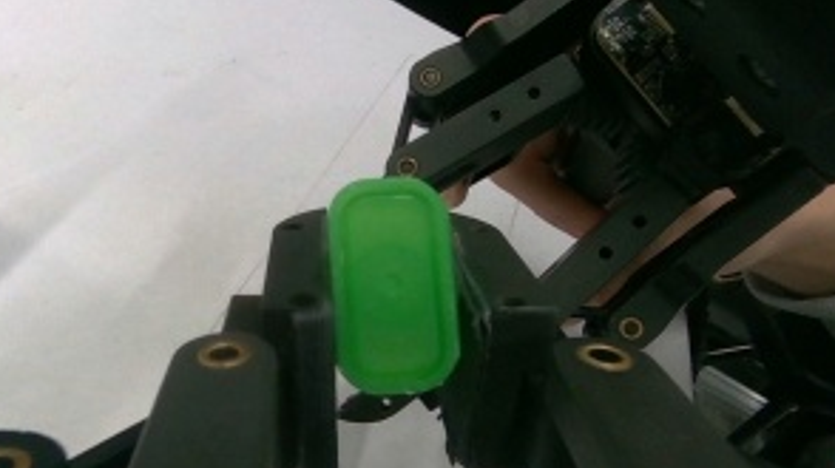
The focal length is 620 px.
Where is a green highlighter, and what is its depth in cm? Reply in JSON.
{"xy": [390, 219], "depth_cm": 9.7}
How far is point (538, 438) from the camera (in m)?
0.087
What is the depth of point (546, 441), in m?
0.084
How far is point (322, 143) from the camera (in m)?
0.295
